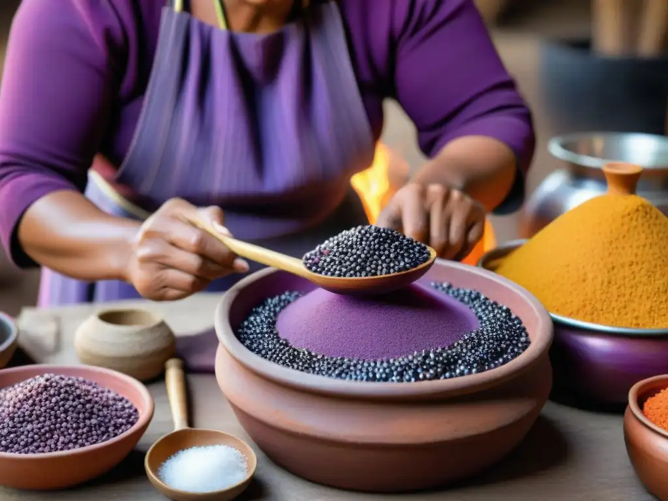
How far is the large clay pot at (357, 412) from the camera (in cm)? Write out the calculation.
Endpoints: (214, 374), (552, 374)
True span: about 28.0 cm
Span in the image = 552 - 214 = 338 px
Focal length: about 770 px
Distance = focal length * true span / span in the image = 770 * 28.0 / 338 = 63.8 cm
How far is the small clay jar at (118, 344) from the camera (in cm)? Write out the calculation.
Endpoints: (74, 344), (175, 344)
True span: about 11.5 cm
Span in the image = 175 - 74 = 101 px
Distance = focal length * true span / span in the image = 770 * 11.5 / 101 = 87.7 cm
